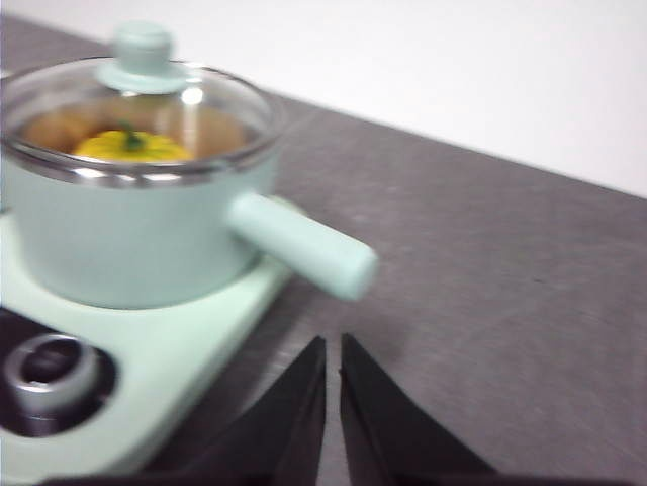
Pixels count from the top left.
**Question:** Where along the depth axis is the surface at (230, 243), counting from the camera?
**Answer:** Approximately 26.3 centimeters.

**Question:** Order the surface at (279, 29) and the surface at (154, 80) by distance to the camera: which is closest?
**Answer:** The surface at (154, 80), I think.

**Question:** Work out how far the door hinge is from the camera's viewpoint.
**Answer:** This photo doesn't show any door hinge.

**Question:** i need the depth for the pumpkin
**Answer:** It's 30.4 centimeters away.

